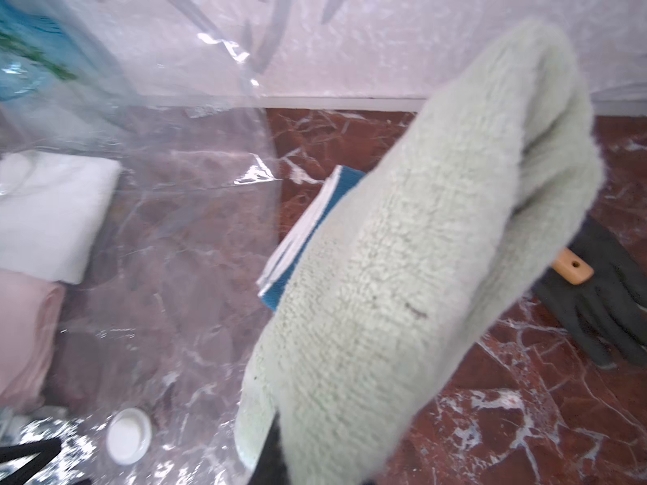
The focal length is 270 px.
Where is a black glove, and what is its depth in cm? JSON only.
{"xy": [597, 310], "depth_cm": 28.0}
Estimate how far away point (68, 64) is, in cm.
37.8
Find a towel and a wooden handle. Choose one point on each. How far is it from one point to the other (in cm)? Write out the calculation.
Towel: pixel (30, 235), depth ≈ 37.6 cm
Wooden handle: pixel (572, 268), depth ≈ 28.2 cm
Gap in the image plane ≈ 66.1 cm
Depth gap = 37.6 − 28.2 = 9.4 cm
Distance = √(gap in the image plane² + depth gap²) = √(66.1² + 9.4²) = 66.8 cm
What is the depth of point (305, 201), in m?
0.373
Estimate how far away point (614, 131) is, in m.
0.344
